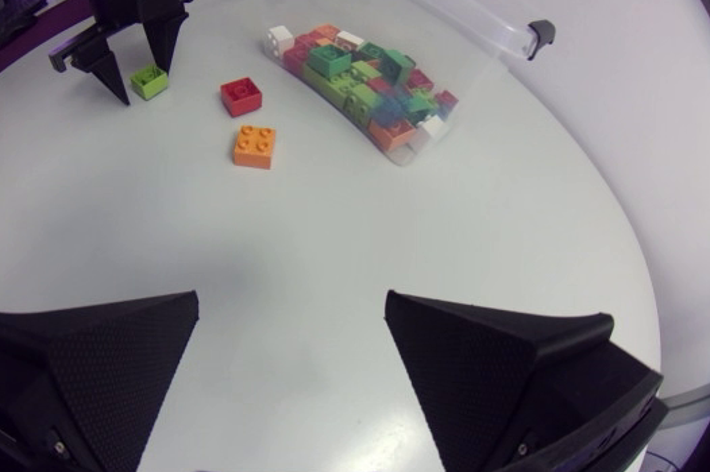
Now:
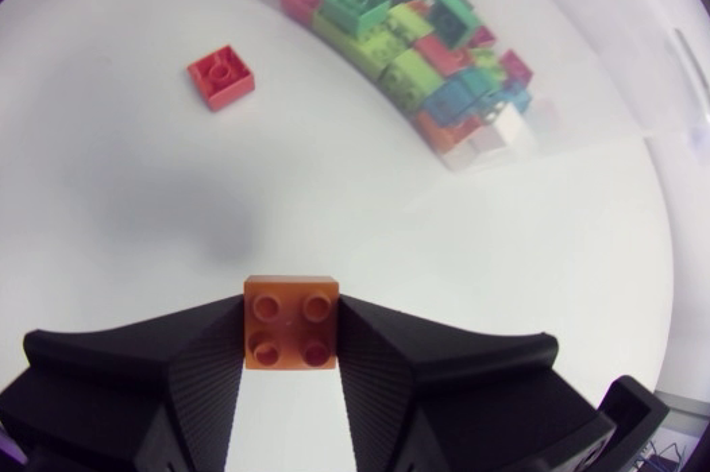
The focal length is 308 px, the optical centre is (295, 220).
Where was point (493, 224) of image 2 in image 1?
[433, 204]
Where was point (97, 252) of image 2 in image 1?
[131, 189]
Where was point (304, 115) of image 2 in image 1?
[292, 125]
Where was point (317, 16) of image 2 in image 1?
[307, 68]
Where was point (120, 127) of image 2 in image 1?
[167, 118]
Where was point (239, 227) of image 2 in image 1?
[241, 182]
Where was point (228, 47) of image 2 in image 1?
[248, 78]
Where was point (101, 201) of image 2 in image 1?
[143, 158]
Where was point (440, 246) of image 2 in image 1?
[388, 211]
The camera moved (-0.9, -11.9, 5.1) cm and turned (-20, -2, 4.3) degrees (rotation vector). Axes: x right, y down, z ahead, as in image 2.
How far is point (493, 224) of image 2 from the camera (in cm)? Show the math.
In image 1: (433, 204)
Lens distortion: too large to triangulate
Estimated depth ≈ 19.1 cm
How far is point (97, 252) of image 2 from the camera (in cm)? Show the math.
In image 1: (131, 189)
Lens distortion: too large to triangulate
Estimated depth ≈ 17.1 cm
